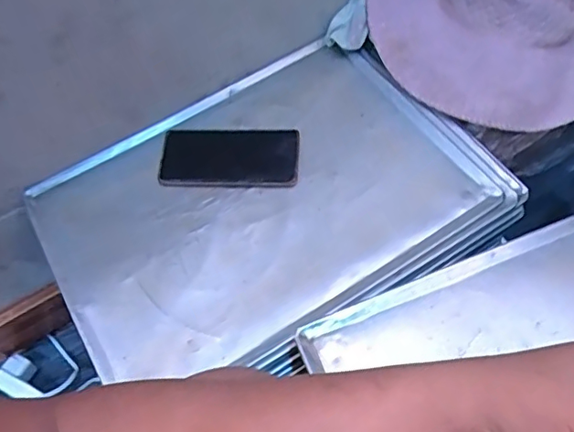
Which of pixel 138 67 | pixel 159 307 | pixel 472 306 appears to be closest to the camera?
pixel 472 306

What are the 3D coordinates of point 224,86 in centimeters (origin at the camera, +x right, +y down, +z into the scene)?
(-8.0, -16.5, 68.7)

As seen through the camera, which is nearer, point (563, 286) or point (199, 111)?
point (563, 286)

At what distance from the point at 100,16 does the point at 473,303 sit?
454mm

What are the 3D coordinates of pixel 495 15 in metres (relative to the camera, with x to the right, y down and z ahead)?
(0.230, -0.221, 0.593)

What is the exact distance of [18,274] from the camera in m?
0.74

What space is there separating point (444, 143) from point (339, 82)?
14.9 cm

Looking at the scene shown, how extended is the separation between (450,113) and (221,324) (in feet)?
1.15

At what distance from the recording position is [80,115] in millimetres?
630

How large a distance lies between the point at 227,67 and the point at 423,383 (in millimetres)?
510

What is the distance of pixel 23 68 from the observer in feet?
1.82

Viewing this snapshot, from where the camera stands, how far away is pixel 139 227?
59.4 centimetres

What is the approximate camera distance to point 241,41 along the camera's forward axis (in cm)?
65.4

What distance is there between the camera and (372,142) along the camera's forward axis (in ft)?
2.03

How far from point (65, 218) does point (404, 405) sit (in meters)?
0.48

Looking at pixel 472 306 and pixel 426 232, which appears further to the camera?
pixel 426 232

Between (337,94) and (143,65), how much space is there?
0.23m

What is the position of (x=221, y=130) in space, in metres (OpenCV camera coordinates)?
(-0.079, -0.104, 0.654)

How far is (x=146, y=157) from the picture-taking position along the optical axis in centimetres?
63.7

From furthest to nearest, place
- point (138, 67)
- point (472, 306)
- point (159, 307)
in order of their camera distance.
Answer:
point (138, 67)
point (159, 307)
point (472, 306)

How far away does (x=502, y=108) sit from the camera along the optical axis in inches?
24.15

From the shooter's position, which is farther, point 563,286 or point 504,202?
point 504,202

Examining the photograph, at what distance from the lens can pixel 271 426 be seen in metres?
0.27
